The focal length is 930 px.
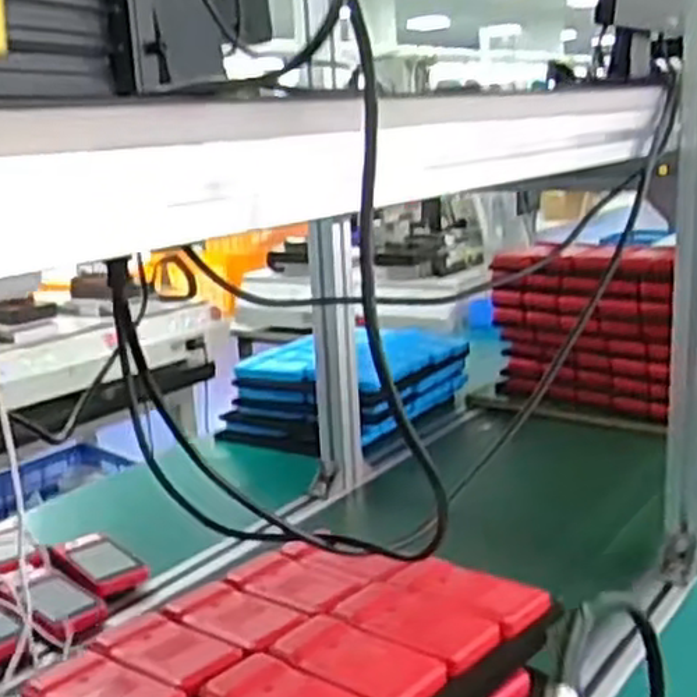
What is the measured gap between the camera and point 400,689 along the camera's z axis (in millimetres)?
623

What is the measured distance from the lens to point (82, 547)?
1.052 metres

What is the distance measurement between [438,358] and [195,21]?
926 mm

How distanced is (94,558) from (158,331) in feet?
4.973

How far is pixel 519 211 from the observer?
286.6 cm

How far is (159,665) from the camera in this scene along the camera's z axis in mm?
662

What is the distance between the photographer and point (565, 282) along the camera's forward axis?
1.591 m

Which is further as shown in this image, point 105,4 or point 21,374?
point 21,374

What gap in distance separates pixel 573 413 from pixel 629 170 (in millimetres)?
862

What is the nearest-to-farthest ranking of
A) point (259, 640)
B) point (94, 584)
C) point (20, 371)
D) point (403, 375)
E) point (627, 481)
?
point (259, 640) < point (94, 584) < point (627, 481) < point (403, 375) < point (20, 371)

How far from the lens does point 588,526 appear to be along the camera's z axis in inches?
46.55

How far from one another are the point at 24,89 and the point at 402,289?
77.40 inches

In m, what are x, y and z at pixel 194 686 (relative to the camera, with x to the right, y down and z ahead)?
(-0.106, 0.232, 0.633)

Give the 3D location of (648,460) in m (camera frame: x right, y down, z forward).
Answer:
(0.423, 0.159, 1.337)

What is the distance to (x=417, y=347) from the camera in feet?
5.293

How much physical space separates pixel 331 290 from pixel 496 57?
1.828 meters

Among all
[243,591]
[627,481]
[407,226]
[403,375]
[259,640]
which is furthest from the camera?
[407,226]

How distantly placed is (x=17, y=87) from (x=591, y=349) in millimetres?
1278

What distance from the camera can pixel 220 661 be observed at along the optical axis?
664 millimetres

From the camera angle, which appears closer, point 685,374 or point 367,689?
point 367,689

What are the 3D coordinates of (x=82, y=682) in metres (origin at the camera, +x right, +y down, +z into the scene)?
(-0.188, 0.236, 0.649)

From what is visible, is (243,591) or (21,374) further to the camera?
(21,374)

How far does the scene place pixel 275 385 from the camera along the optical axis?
1.492 meters
